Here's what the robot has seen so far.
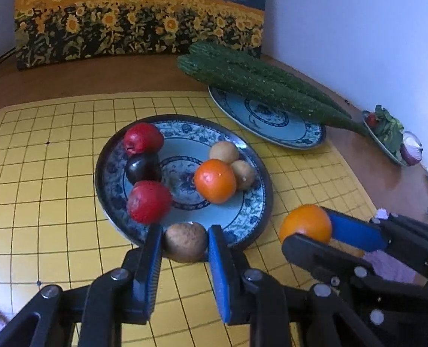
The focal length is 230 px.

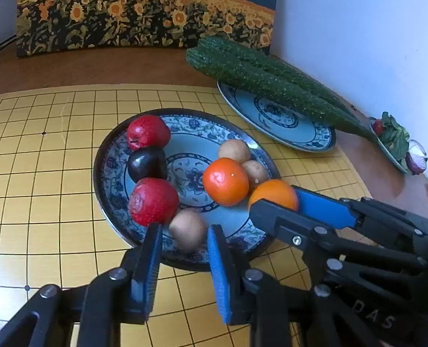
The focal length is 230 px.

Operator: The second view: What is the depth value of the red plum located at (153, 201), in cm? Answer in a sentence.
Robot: The distance between the lens and the red plum located at (153, 201) is 12.3 cm.
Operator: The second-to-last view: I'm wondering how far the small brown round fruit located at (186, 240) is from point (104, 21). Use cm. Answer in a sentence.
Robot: The vector from point (104, 21) to the small brown round fruit located at (186, 240) has a length of 36.7 cm.
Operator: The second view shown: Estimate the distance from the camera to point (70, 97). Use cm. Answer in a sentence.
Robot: From where the picture was taken, point (70, 97) is about 19.9 cm away.
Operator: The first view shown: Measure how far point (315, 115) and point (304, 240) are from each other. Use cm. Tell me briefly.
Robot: The 3D distance between point (315, 115) and point (304, 240) comes to 22.2 cm.
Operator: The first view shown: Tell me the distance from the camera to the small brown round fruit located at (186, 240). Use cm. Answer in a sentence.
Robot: The distance between the lens and the small brown round fruit located at (186, 240) is 10.8 cm.
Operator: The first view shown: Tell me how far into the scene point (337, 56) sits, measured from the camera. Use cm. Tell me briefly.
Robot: The depth of point (337, 56) is 44.9 cm.
